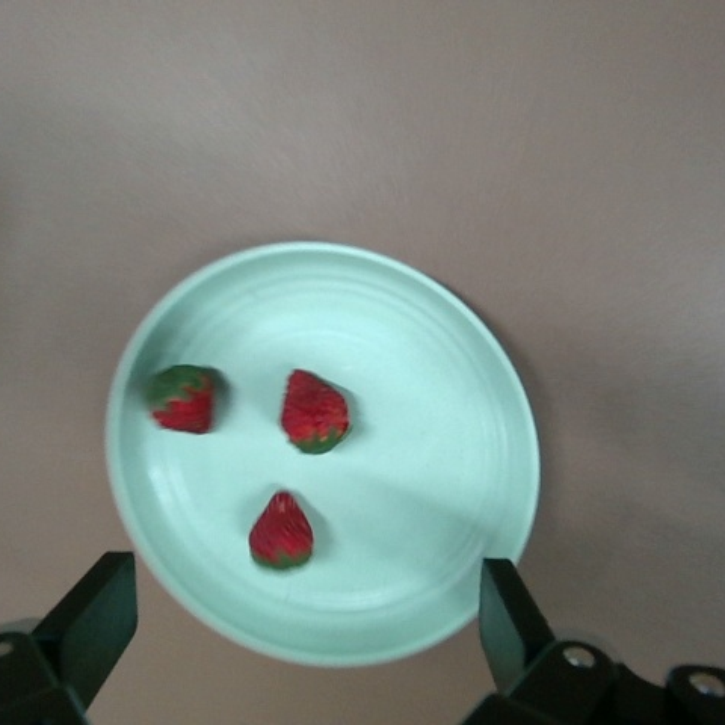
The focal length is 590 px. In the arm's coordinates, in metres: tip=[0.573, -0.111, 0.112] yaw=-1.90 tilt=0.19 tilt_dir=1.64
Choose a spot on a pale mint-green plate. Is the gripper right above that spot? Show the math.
Pale mint-green plate: pixel (429, 487)
Where the gripper would land: (367, 459)
Gap right in the image ≈ 0.030 m
Gap up in the image ≈ -0.012 m
Image right, in the arm's axes = (cos(yaw), sin(yaw)) = (cos(-1.90), sin(-1.90)) = (-0.323, -0.946)
Image up, in the arm's axes = (-sin(yaw), cos(yaw)) = (0.946, -0.323)
Move = gap right × image right + gap up × image up = 0.030 × (-0.323, -0.946) + (-0.012) × (0.946, -0.323) = (-0.021, -0.025) m
Target = tip + move = (0.573, -0.111) + (-0.021, -0.025) = (0.552, -0.136) m
Distance to move = √((-0.021)² + (-0.025)²) = 0.033 m
Lined up (within 0.02 m)? 0.033 ≥ 0.02, so no
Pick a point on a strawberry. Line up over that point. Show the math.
Strawberry: pixel (283, 539)
Where the gripper would land: (367, 459)
Gap right in the image ≈ -0.041 m
Gap up in the image ≈ -0.039 m
Image right, in the arm's axes = (cos(yaw), sin(yaw)) = (cos(-1.90), sin(-1.90)) = (-0.323, -0.946)
Image up, in the arm's axes = (-sin(yaw), cos(yaw)) = (0.946, -0.323)
Move = gap right × image right + gap up × image up = -0.041 × (-0.323, -0.946) + (-0.039) × (0.946, -0.323) = (-0.024, 0.051) m
Target = tip + move = (0.573, -0.111) + (-0.024, 0.051) = (0.549, -0.060) m
Distance to move = √((-0.024)² + 0.051²) = 0.056 m
Lined up before moving (within 0.02 m)? 0.056 ≥ 0.02, so no
